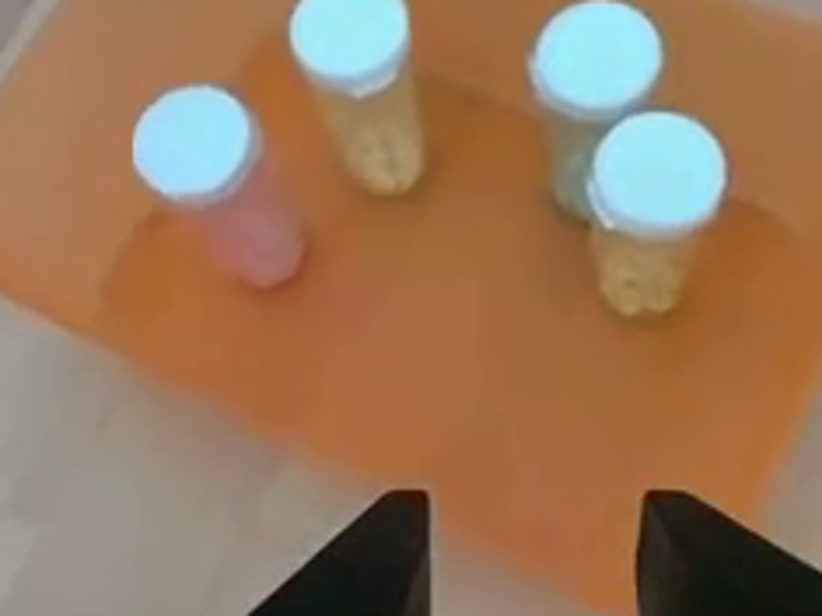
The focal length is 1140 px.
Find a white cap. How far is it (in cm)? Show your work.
Location: (348, 26)
Edge pixels: (292, 35), (407, 35)
Span in pixels = 407 - 292 = 115 px
Real span ≈ 2.6 cm
Depth = focal length · real span / span in pixels = 1140 · 2.6 / 115 = 25.8 cm
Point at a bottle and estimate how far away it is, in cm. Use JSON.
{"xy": [197, 141], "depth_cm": 24.5}
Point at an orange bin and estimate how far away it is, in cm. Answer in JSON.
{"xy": [438, 365], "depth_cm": 29.3}
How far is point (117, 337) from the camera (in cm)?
30.4
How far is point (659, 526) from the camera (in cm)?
9.7
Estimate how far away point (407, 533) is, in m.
0.094
